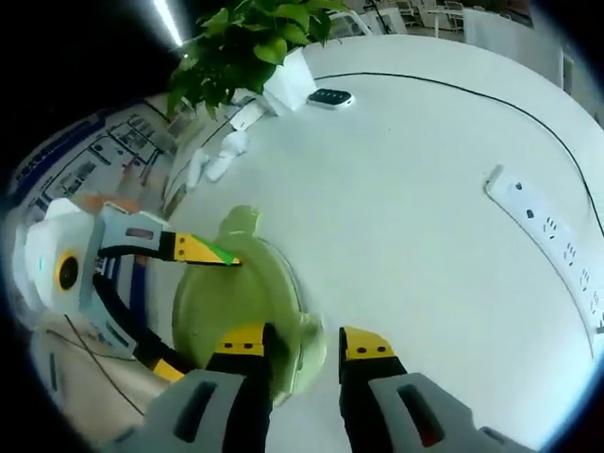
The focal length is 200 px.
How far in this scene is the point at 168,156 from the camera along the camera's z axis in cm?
292.7

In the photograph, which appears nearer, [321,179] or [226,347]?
[226,347]

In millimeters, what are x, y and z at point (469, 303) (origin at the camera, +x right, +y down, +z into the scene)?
(132, 59, 123)

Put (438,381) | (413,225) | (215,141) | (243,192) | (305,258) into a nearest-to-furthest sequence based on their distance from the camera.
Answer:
(438,381) < (413,225) < (305,258) < (243,192) < (215,141)

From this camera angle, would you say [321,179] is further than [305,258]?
Yes

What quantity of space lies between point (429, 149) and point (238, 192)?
1.030 feet

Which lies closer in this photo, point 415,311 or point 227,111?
point 415,311

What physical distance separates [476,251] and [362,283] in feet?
0.372

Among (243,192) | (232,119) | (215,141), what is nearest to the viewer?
(243,192)

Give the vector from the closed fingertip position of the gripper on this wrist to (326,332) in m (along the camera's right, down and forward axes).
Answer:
(0.001, 0.038, 0.043)

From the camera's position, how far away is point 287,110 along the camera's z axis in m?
0.387

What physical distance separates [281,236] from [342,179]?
0.339 ft

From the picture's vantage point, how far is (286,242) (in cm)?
24.0

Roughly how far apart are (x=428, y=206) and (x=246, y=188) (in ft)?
0.941

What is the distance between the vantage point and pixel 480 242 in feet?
0.447

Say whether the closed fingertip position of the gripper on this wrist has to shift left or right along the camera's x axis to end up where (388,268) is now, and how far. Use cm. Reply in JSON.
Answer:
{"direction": "right", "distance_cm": 5.8}

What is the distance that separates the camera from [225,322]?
0.142 m

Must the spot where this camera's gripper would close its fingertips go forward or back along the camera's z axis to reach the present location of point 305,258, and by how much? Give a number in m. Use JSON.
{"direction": "forward", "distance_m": 0.091}

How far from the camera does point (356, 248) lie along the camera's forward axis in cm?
19.6

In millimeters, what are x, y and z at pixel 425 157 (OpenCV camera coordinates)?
(134, -91, 200)

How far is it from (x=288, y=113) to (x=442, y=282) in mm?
435

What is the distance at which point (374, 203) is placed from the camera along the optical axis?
8.19 inches

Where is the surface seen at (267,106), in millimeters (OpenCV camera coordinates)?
(-111, -311, 411)

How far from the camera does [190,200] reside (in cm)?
45.5

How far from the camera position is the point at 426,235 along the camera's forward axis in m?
0.167

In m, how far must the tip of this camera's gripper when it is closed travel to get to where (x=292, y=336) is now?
0.030

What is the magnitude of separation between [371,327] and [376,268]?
0.181 ft
